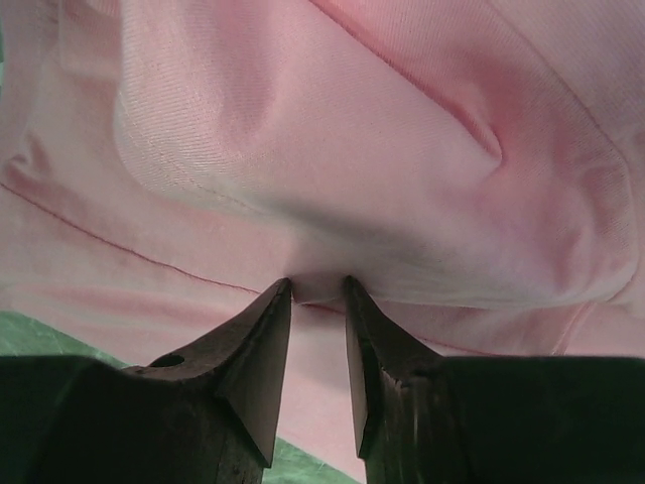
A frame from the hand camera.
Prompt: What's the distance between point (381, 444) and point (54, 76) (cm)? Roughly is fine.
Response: The Euclidean distance from point (381, 444) to point (54, 76) measures 15 cm.

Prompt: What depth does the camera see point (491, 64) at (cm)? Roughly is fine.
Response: The depth of point (491, 64) is 9 cm.

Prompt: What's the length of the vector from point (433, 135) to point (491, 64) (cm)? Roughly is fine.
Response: As the crow flies, point (433, 135) to point (491, 64) is 2 cm.

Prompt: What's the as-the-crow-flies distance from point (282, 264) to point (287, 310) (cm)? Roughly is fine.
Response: The direct distance between point (282, 264) and point (287, 310) works out to 2 cm.

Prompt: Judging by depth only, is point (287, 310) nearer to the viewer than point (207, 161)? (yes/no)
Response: no

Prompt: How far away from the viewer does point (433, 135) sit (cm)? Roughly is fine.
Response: Point (433, 135) is at a depth of 9 cm.

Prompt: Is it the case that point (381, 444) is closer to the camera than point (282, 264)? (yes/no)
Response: yes

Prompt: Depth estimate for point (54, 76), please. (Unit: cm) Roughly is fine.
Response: Measured from the camera, point (54, 76) is 14 cm away.

